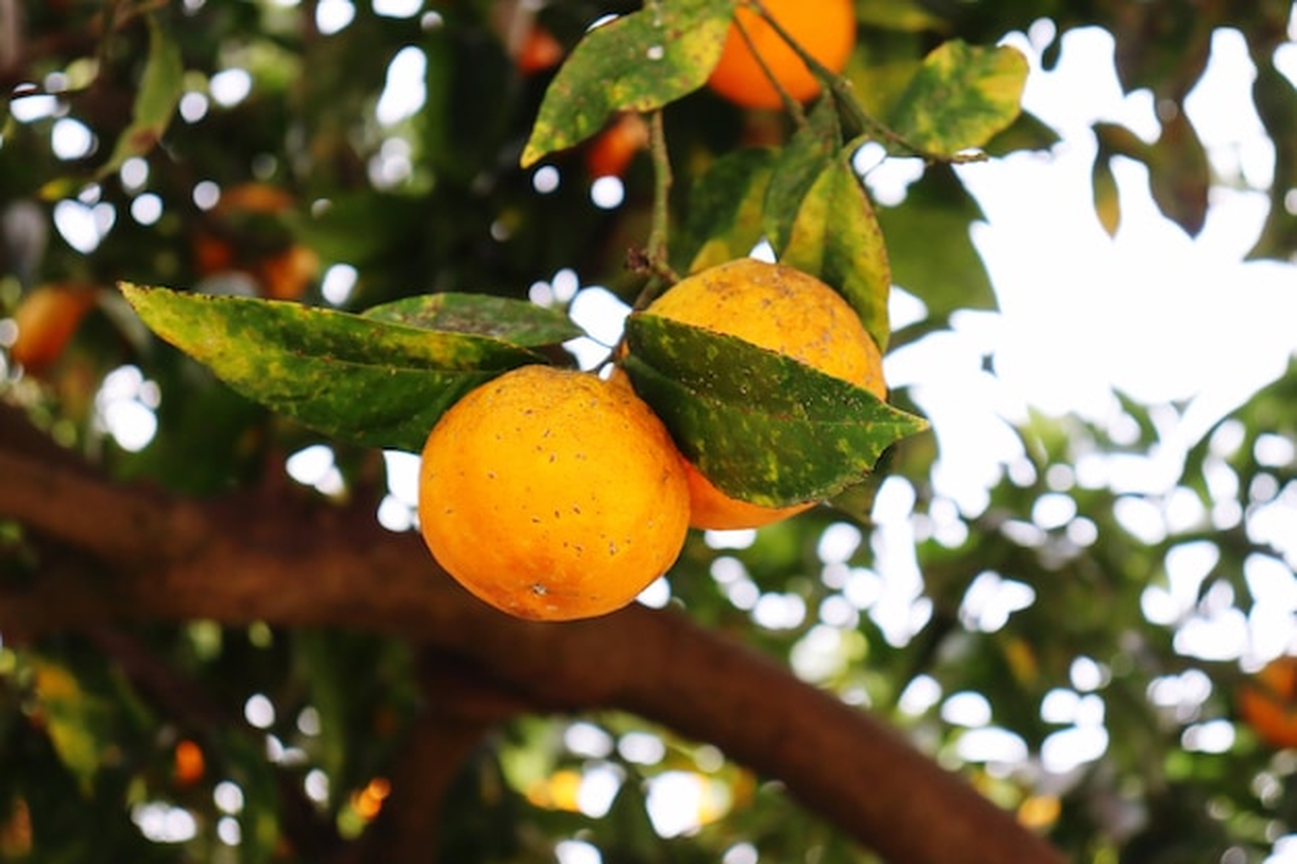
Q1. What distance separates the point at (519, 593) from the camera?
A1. 25.1 inches.

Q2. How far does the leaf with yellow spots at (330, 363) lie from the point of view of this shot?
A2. 25.3 inches.

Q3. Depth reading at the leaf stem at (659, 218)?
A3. 27.9 inches.

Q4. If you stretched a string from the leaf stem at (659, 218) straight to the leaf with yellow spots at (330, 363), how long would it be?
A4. 4.6 inches.

